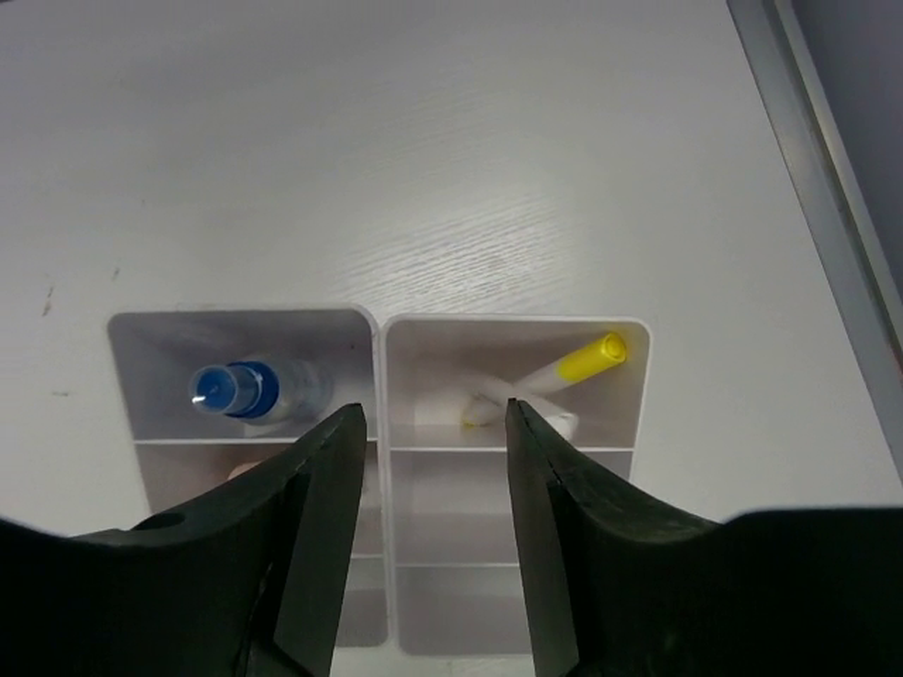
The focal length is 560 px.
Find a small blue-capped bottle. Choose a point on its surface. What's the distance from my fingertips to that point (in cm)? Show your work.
Where the fingertips would meet: at (434, 414), depth ≈ 14.9 cm
Small blue-capped bottle: at (258, 391), depth ≈ 21.3 cm
Ahead = object depth − fingertip depth = 21.3 − 14.9 = 6.4 cm
Right of the fingertips ≈ -7.0 cm
Down from the fingertips ≈ 0.0 cm
Straight-line distance = √(ahead² + right² + down²) = √(6.4² + (-7.0)² + 0.0²) = 9.5 cm
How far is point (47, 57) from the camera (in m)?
0.330
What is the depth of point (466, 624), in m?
0.253
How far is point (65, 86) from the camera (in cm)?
32.9
